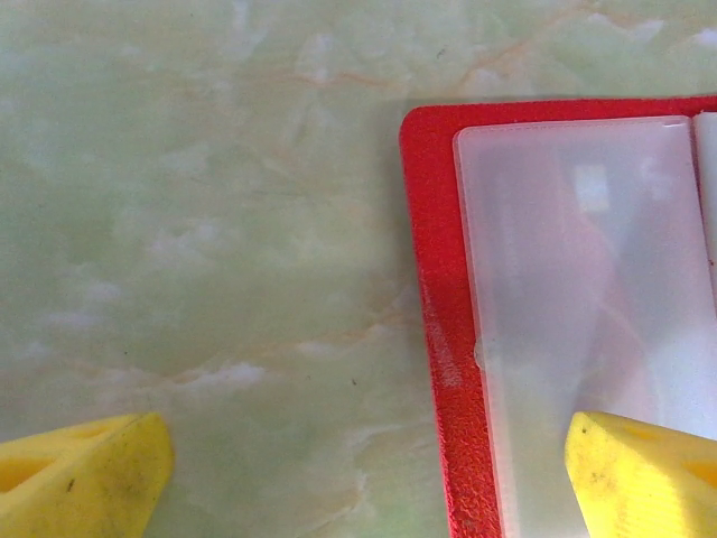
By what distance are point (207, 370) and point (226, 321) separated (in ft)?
0.04

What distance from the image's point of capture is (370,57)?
4.09 inches

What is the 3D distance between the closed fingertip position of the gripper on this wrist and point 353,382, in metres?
0.006

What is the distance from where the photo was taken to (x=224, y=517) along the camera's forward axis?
0.09 metres

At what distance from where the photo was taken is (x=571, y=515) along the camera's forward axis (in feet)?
0.34

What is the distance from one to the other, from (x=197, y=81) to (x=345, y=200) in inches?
1.68

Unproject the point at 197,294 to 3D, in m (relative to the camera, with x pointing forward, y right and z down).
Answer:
(0.096, -0.035, 0.006)

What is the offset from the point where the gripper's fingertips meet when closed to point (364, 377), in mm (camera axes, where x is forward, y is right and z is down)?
(4, 0, -5)

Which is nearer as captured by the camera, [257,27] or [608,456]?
[608,456]

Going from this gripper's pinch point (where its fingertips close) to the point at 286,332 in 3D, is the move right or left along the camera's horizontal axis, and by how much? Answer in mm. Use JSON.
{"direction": "left", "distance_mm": 17}

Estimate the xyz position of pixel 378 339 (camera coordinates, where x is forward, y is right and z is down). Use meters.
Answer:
(0.100, 0.004, 0.016)

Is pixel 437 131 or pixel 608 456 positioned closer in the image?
pixel 608 456

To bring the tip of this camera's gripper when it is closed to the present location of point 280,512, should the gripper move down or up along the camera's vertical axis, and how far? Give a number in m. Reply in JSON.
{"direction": "down", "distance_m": 0.024}

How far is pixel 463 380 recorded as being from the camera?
0.10m

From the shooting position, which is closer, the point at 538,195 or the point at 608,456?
the point at 608,456

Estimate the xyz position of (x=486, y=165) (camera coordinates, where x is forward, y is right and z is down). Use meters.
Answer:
(0.101, 0.030, -0.024)

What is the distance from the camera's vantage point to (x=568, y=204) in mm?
100

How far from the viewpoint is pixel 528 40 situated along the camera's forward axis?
4.29 inches

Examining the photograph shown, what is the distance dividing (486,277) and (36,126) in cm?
10.4

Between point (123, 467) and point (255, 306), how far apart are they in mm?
39

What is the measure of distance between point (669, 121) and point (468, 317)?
2.70 inches

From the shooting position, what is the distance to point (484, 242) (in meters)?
0.10

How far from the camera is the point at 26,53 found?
0.311 ft

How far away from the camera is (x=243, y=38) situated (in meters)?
0.10

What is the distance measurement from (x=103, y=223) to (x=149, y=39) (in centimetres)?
4.3
